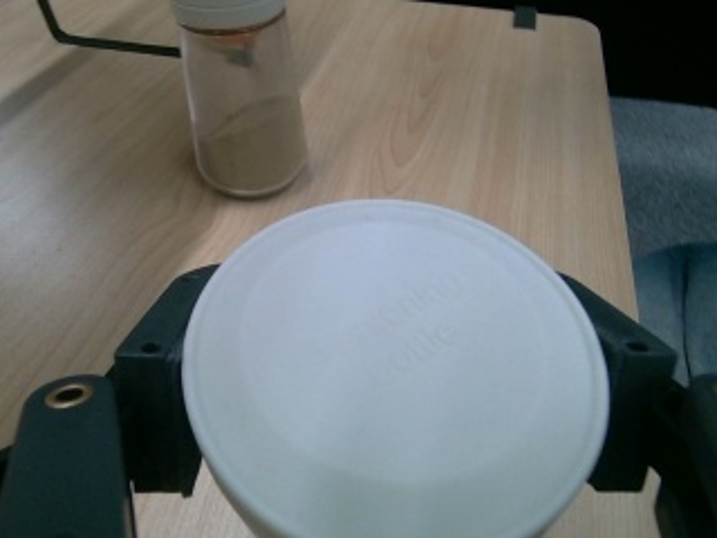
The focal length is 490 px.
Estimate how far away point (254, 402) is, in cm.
7.0
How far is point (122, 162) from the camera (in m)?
0.364
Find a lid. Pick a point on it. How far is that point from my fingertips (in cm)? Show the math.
Where the fingertips would meet: at (358, 302), depth ≈ 11.4 cm
Lid: at (397, 397), depth ≈ 7.0 cm
Ahead = object depth − fingertip depth = 7.0 − 11.4 = -4.4 cm
Right of the fingertips ≈ 0.2 cm
Down from the fingertips ≈ 1.1 cm
Total distance = √(ahead² + right² + down²) = √((-4.4)² + 0.2² + 1.1²) = 4.5 cm
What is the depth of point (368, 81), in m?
0.439
